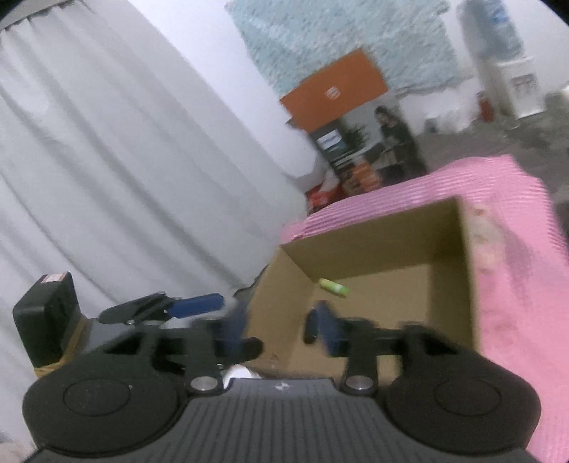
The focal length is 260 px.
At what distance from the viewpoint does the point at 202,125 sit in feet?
4.569

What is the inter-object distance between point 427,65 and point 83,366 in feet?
5.877

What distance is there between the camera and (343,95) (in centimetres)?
94.1

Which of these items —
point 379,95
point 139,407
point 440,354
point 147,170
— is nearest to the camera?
point 139,407

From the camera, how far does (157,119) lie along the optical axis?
1.216m

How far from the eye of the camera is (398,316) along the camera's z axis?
341mm

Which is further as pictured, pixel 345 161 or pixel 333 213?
pixel 345 161

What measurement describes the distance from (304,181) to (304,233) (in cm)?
106.5

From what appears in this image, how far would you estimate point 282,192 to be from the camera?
158.5cm

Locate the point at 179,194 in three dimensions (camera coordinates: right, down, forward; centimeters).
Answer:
(-52.6, -24.9, 127.4)

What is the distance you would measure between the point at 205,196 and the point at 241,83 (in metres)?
0.728

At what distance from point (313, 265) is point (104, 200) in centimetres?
103.7

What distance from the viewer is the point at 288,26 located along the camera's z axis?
124.9cm

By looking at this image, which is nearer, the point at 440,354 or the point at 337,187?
the point at 440,354

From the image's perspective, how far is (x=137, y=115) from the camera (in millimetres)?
1130

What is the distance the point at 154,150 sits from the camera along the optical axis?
1196 mm

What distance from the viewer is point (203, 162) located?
4.549ft

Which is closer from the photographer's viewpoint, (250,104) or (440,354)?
(440,354)

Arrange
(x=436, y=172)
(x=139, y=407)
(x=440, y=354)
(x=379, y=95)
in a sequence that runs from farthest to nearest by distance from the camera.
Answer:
(x=379, y=95) → (x=436, y=172) → (x=440, y=354) → (x=139, y=407)

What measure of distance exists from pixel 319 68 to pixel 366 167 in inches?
32.00

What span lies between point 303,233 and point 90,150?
3.547 feet

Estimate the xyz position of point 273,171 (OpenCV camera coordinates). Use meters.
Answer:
(-0.053, -0.412, 1.492)

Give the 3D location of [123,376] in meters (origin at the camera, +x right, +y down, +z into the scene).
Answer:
(-0.039, 0.033, 0.051)
